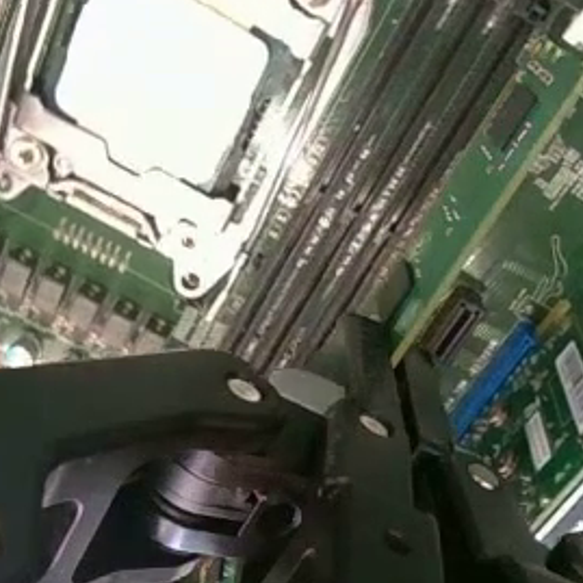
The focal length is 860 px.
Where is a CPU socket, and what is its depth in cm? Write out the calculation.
Location: (185, 40)
Opposite edges: (7, 45), (319, 119)
Span in the image = √((319 - 7)² + (119 - 45)²) = 321 px
Actual span ≈ 7.8 cm
Depth = focal length · actual span / span in the image = 860 · 7.8 / 321 = 20.9 cm
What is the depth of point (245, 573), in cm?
11.5
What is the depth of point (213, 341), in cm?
24.7
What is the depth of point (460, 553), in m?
0.115
